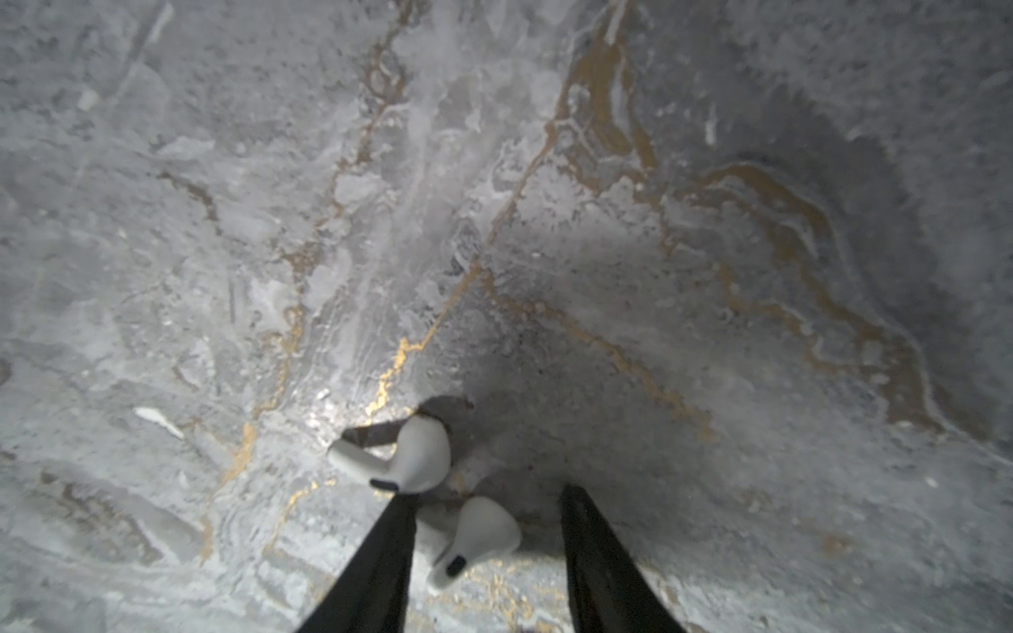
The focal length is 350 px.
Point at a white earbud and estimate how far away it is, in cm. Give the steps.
Location: (417, 469)
Edge pixels: (348, 476), (449, 443)
Size in pixels = √((449 - 348)² + (476 - 443)²) = 106 px
Physical size ≈ 2.6 cm
Distance = focal length × physical size / size in pixels = 350 × 2.6 / 106 = 8.6 cm
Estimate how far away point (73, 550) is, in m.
0.108
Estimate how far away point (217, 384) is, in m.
0.097
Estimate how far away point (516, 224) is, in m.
0.086
